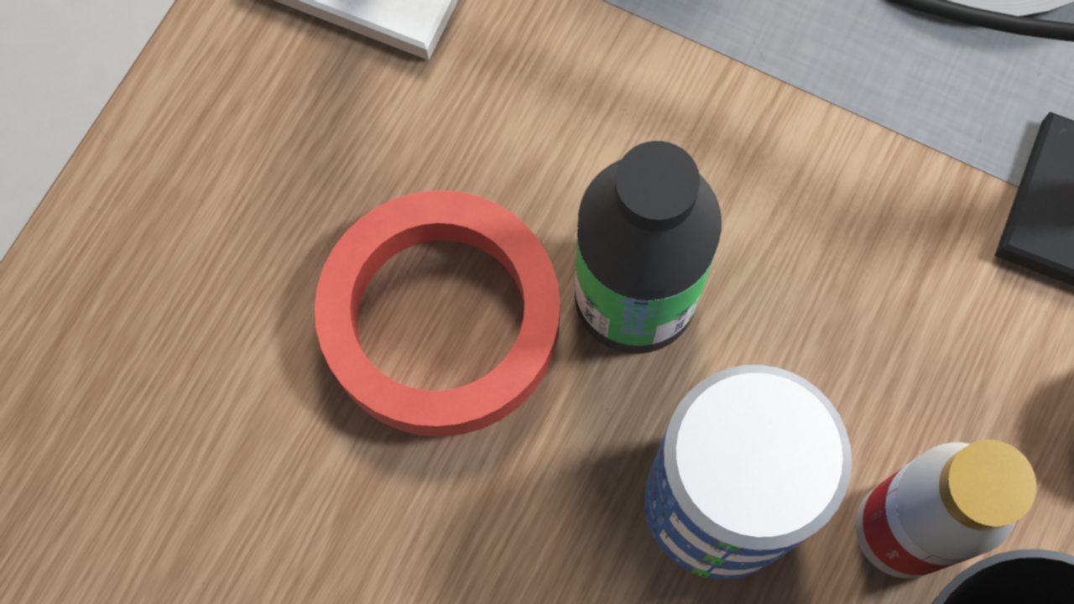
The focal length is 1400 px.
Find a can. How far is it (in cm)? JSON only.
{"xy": [746, 471], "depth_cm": 48.9}
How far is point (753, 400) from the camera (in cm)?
49.6
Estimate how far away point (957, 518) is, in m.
0.490
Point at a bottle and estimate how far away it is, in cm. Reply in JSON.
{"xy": [644, 247], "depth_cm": 51.6}
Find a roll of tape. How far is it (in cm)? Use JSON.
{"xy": [399, 235], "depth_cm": 62.3}
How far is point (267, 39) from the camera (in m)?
0.673
